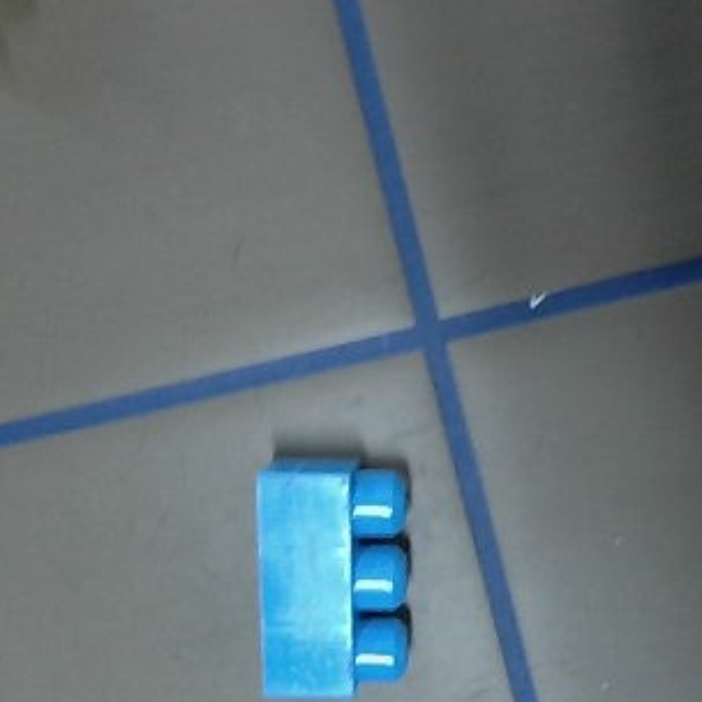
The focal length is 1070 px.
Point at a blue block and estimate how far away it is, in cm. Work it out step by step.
Pixel: (329, 513)
Opposite edges: (330, 461), (336, 697)
Apparent span = √((336 - 330)² + (697 - 461)²) = 236 px
Actual span ≈ 9.5 cm
Distance = focal length × actual span / apparent span = 1070 × 9.5 / 236 = 43.1 cm
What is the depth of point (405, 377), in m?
0.45
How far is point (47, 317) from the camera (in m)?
0.45
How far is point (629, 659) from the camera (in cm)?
46.1
